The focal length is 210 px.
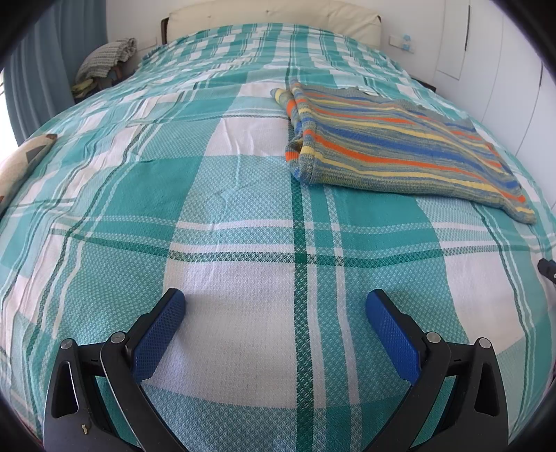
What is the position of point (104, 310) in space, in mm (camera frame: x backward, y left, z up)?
(-82, 91, -42)

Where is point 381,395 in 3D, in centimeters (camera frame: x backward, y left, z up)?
(-6.3, -4.6, -7.0)

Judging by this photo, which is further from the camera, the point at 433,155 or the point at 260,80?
the point at 260,80

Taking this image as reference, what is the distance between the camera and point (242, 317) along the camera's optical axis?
0.285 feet

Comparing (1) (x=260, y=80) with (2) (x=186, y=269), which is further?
(1) (x=260, y=80)

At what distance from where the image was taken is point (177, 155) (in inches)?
6.73

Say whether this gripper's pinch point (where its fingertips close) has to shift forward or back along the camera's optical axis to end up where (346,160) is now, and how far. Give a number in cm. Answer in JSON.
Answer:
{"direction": "forward", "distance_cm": 2.3}

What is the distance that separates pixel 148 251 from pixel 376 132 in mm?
219

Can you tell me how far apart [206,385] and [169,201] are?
0.116 metres

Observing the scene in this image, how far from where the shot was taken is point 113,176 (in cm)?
15.5

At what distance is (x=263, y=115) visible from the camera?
21.6 centimetres

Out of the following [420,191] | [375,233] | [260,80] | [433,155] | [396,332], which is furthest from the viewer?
[260,80]

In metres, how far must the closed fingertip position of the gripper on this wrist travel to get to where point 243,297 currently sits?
0.040

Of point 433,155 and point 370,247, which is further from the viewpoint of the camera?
point 433,155

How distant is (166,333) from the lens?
7.5 cm

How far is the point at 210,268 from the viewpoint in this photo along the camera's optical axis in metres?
0.102

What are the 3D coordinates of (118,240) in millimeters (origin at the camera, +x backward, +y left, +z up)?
(-111, 100, -6)

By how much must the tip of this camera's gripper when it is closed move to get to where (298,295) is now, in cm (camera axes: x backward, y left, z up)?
(3.7, -1.1, 0.6)

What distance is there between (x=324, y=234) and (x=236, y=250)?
48mm

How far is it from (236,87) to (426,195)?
12.67 inches

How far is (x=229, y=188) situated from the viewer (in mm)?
143

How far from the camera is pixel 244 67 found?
0.508 metres

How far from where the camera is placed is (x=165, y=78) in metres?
0.503

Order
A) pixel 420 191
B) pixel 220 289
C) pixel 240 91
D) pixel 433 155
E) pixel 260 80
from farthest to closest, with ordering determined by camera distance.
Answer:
pixel 260 80, pixel 240 91, pixel 433 155, pixel 420 191, pixel 220 289

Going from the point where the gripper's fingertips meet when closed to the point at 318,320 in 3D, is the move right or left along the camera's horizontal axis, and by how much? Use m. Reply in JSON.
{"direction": "right", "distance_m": 0.019}

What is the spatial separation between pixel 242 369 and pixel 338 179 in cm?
12.3

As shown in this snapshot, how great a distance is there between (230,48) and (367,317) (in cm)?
138.3
